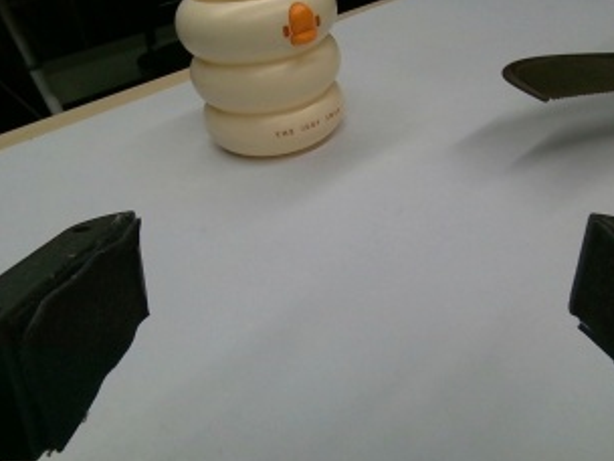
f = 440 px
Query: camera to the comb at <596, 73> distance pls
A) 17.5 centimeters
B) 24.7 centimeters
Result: B
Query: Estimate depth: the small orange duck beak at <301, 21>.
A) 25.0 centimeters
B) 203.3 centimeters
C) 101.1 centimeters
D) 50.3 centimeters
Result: A
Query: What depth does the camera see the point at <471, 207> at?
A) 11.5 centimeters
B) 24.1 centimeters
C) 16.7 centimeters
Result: B
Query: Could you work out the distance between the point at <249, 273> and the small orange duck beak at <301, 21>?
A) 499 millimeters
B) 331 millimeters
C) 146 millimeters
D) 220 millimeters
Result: C
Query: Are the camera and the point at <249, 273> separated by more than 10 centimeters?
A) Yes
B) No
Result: A
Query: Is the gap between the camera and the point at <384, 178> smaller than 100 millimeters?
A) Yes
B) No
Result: B
